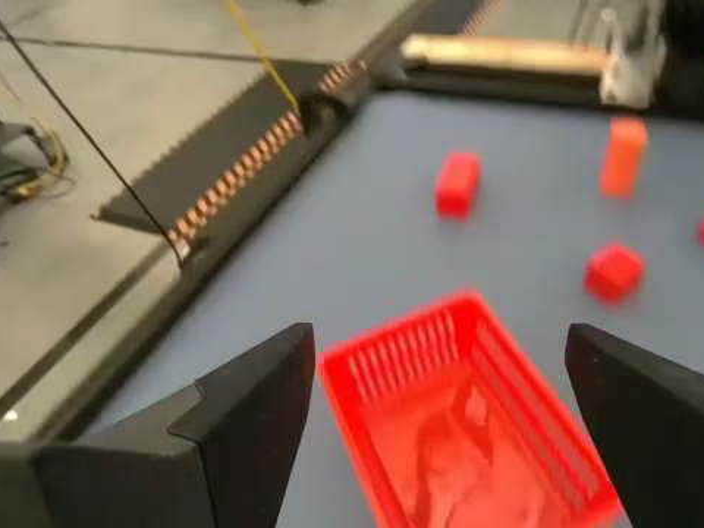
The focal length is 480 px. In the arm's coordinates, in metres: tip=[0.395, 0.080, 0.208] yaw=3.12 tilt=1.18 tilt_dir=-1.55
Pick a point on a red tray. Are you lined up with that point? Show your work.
Red tray: at (468, 418)
Going straight down, the gripper lands: below the image
Offset right in the image ≈ 0.016 m
Offset up in the image ≈ 0.093 m
Image right, in the arm's axes = (cos(yaw), sin(yaw)) = (cos(3.12), sin(3.12)) = (-1.000, 0.022)
Image up, in the arm's axes = (-sin(yaw), cos(yaw)) = (-0.022, -1.000)
Move = offset right × image right + offset up × image up = 0.016 × (-1.000, 0.022) + 0.093 × (-0.022, -1.000) = (-0.018, -0.093) m
Target = tip + move = (0.395, 0.080) + (-0.018, -0.093) = (0.377, -0.013) m
Length of the move = √((-0.018)² + (-0.093)²) = 0.095 m
Lined up (within 0.02 m)? 0.095 ≥ 0.02, so no
